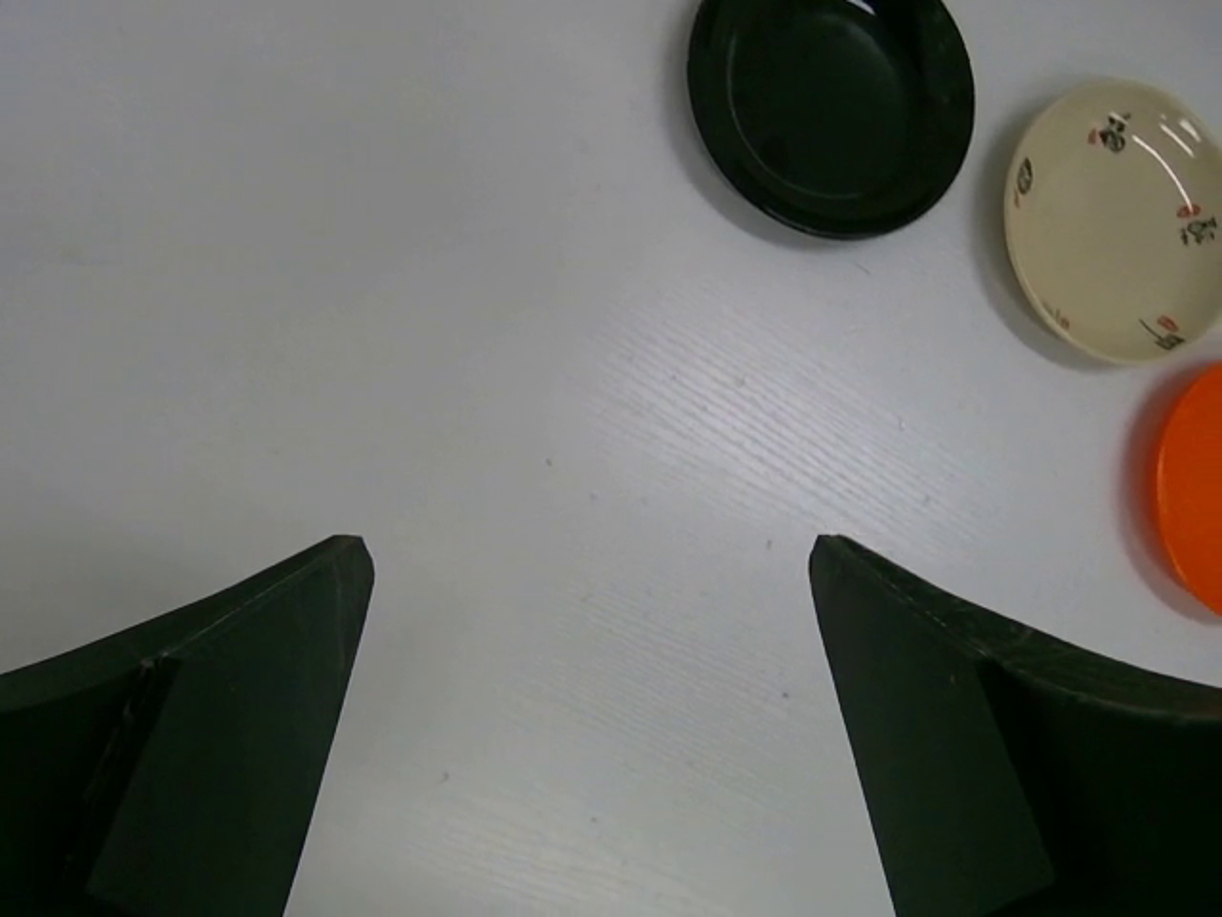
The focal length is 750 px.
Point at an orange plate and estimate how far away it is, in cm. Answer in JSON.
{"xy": [1190, 447], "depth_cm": 40.4}
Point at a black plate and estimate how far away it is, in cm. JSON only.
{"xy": [833, 106], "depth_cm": 36.4}
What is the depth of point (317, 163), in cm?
31.8
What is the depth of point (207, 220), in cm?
30.9
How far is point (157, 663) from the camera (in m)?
0.084
